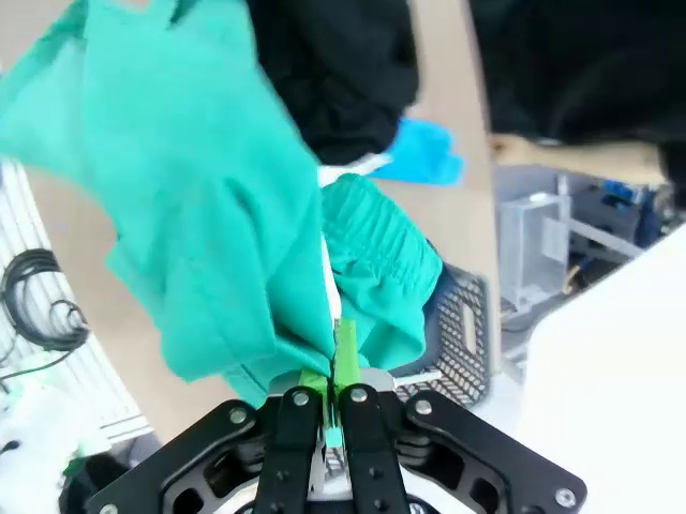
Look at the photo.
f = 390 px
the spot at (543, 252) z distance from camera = 178.5 centimetres
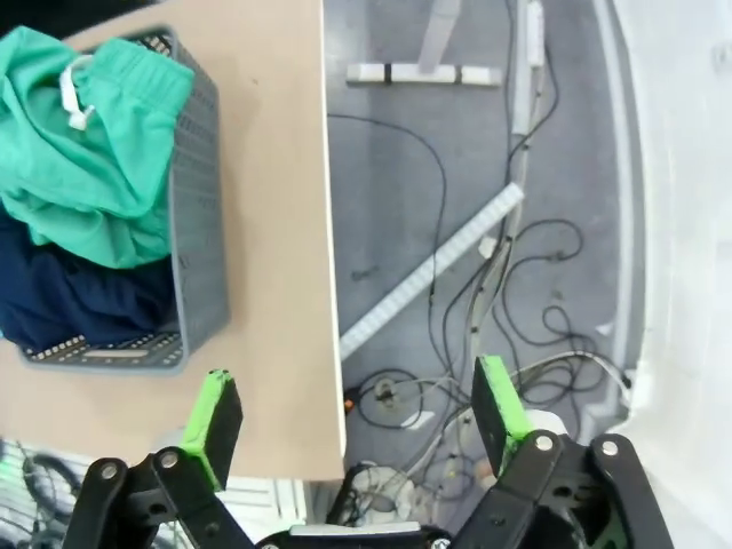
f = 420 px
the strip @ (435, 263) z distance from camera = 110.5 centimetres
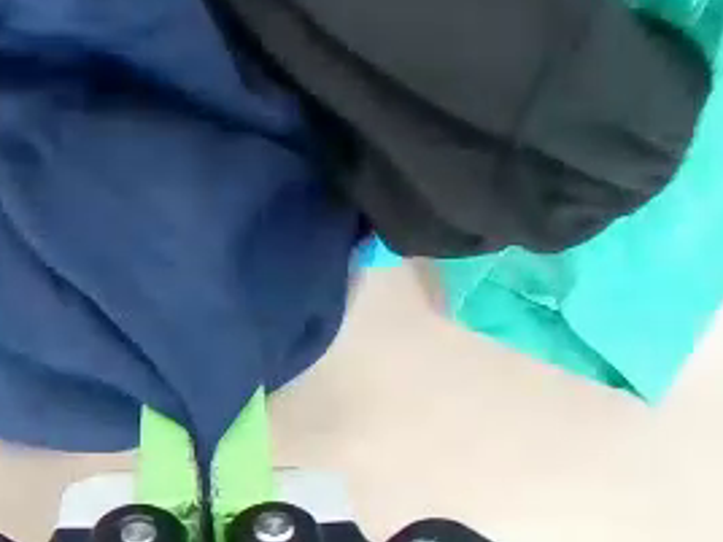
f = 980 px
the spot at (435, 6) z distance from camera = 18.3 centimetres
